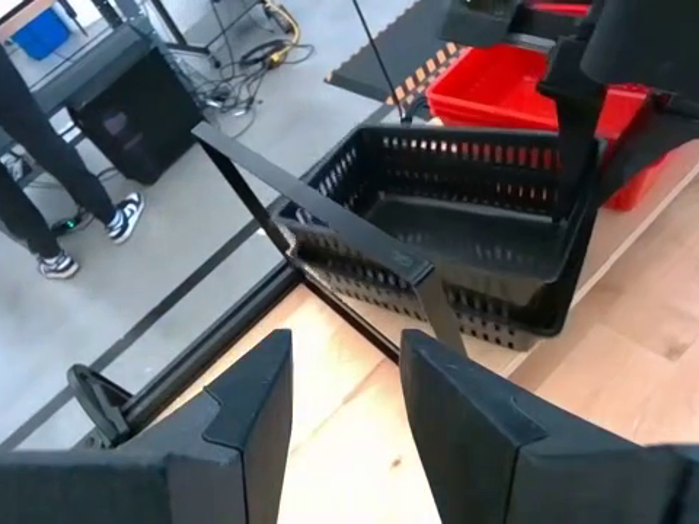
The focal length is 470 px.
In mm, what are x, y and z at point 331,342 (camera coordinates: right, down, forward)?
(-16, 68, 397)

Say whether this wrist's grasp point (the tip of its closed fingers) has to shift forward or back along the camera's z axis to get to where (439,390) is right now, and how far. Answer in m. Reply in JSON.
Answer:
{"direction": "back", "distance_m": 0.023}

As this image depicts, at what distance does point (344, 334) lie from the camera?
397 millimetres

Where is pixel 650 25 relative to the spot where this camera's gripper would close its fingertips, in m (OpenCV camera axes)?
(0.094, -0.096, 0.048)

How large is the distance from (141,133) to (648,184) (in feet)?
8.368

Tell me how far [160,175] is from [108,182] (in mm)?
427

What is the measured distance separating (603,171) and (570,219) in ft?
0.092

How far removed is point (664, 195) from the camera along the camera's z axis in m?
0.320

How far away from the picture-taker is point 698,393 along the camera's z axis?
11.41 inches

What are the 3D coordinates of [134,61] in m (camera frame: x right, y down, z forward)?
(-1.059, -0.986, 2.235)

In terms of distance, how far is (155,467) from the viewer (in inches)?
1.36

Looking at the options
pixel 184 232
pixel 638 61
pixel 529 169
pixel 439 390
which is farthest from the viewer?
pixel 184 232

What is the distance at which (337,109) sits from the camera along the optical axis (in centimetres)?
223.7

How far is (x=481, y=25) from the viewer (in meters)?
0.225

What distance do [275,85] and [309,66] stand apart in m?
0.210

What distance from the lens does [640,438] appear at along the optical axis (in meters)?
0.286

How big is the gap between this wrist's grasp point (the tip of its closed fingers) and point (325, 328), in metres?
0.300

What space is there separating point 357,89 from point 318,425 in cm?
213.9

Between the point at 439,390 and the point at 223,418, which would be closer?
the point at 223,418

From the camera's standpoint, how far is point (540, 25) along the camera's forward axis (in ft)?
0.740

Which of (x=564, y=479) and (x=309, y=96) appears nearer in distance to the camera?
(x=564, y=479)

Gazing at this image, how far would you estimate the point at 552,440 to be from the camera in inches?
2.34

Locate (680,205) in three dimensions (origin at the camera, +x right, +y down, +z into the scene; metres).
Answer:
(0.241, -0.041, 0.363)

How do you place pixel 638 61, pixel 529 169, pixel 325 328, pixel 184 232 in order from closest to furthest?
pixel 638 61 < pixel 529 169 < pixel 325 328 < pixel 184 232

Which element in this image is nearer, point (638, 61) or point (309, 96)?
point (638, 61)

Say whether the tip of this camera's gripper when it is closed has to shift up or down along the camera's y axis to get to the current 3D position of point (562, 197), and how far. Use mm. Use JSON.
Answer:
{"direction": "up", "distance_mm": 55}

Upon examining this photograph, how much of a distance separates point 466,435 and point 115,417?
16.22 inches
